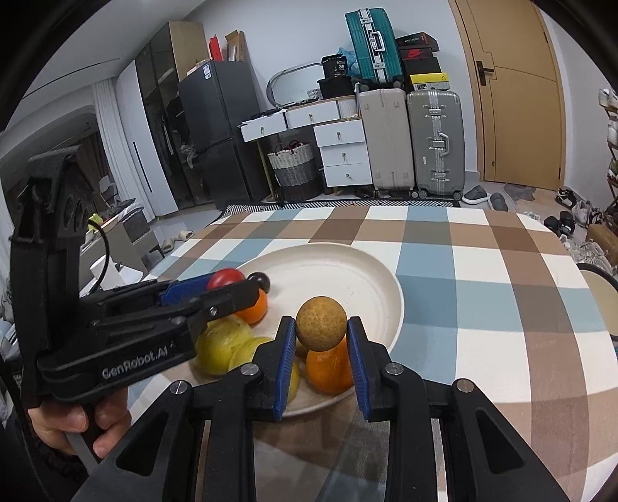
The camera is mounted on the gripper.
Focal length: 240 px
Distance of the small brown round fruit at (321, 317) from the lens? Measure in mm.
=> 112
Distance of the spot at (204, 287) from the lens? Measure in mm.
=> 163
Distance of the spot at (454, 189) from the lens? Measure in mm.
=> 1282
